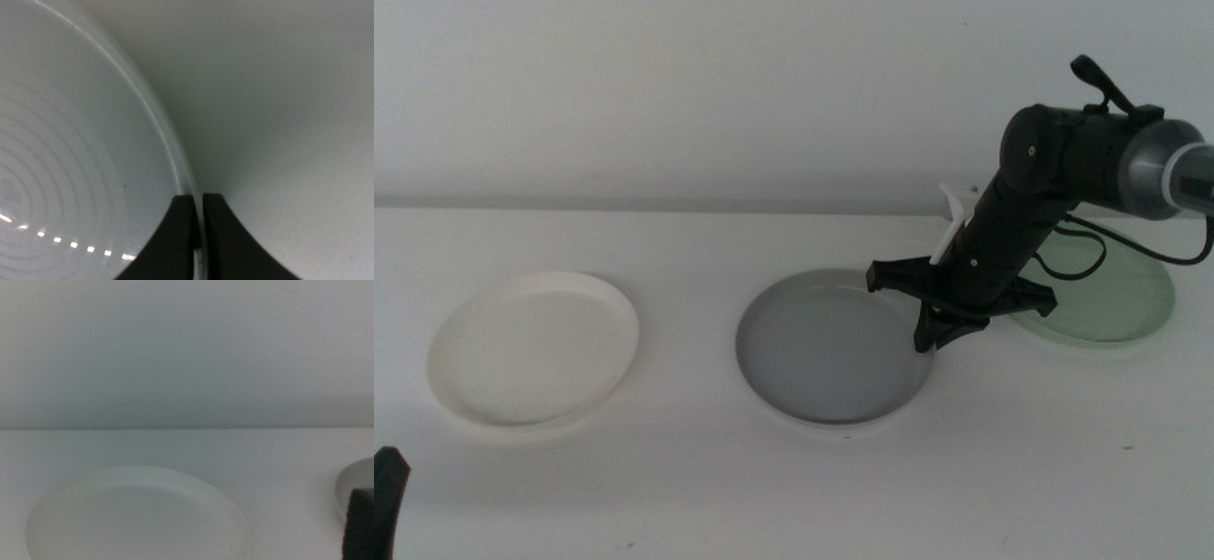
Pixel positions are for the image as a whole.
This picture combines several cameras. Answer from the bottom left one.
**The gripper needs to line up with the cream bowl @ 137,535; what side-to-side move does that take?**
0.4 cm left

